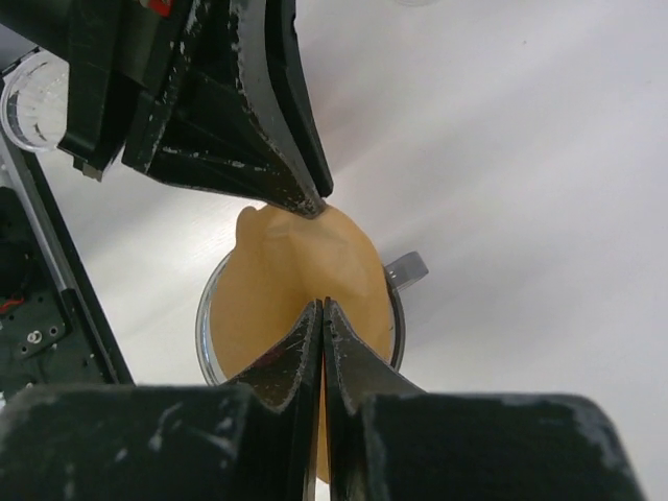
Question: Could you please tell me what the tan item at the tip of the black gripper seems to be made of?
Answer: It seems to be made of thin, unbleached paper.

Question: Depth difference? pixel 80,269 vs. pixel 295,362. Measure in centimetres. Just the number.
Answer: 37.1

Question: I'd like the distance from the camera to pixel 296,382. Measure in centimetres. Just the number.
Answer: 7.7

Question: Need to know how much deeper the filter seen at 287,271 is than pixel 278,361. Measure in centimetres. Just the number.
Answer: 11.0

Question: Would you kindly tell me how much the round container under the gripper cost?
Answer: I'm sorry, but I can't tell what the container cost from this photo.

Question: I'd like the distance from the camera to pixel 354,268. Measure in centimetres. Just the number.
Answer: 18.7

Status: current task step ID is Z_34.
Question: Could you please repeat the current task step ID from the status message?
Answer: The current task step ID is Z_34.

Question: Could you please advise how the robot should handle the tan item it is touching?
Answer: Please grip it gently by its upper edge and move it slowly, so that it doesn't tear or crumple.

